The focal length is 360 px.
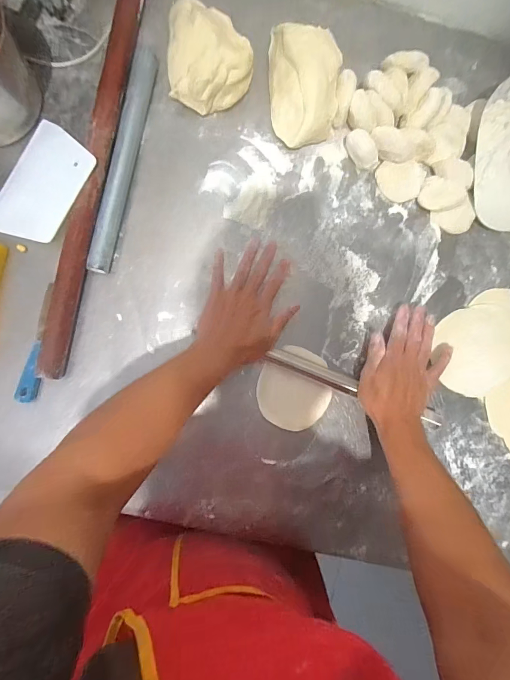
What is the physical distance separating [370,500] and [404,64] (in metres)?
0.577

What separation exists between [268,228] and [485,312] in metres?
0.328

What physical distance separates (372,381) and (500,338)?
0.704ft

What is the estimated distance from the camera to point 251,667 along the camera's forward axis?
0.215 metres

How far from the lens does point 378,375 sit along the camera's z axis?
17.45 inches

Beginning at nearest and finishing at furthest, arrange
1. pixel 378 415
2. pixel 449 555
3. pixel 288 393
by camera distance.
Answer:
pixel 449 555, pixel 378 415, pixel 288 393

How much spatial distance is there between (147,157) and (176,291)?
7.05 inches

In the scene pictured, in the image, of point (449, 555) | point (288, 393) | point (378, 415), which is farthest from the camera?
point (288, 393)

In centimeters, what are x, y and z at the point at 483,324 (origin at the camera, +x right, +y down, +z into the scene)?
(32.3, -2.2, 50.6)

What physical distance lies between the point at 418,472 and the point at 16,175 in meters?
0.595

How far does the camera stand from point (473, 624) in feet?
0.927

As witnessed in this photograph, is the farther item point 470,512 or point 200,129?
point 200,129

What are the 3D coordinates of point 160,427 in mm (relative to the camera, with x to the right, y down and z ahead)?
(-84, 77, 317)

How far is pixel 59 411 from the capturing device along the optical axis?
45.0 centimetres

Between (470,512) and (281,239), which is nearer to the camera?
(470,512)

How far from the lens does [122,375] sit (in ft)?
1.494

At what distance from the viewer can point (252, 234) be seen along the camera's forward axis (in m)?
0.481

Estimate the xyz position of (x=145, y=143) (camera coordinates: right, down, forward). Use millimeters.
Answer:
(-143, -257, 469)

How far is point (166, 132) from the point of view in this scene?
476 mm

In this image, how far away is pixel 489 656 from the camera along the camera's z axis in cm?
26.5

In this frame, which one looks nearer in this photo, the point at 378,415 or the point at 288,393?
the point at 378,415

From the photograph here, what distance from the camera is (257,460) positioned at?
18.53 inches

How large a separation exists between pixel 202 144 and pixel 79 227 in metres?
0.196
